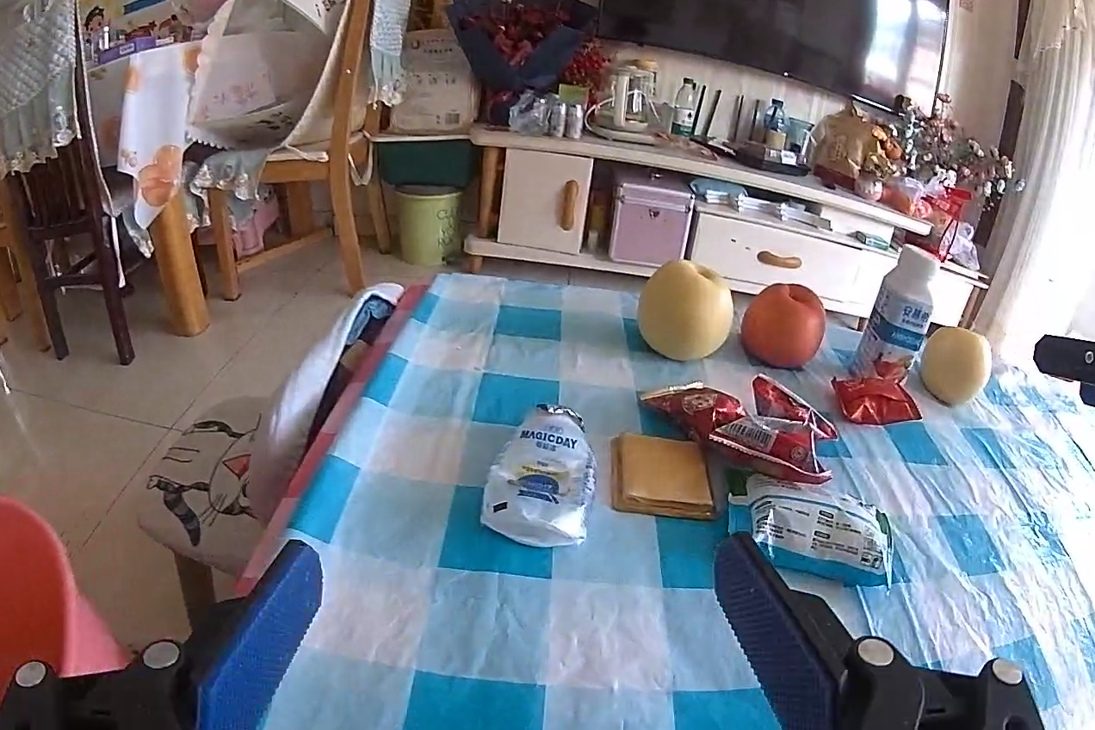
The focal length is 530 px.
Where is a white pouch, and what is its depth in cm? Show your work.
Position in the image: (544, 479)
Edge pixels: (492, 465), (595, 486)
Size in the image = √((595 − 492)² + (486 − 465)²) = 105 px
Actual size ≈ 5.7 cm
Distance from the camera = focal length × actual size / size in the image = 530 × 5.7 / 105 = 28.8 cm
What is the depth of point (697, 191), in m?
1.38
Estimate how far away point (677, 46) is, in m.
1.29
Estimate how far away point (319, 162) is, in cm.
118.4
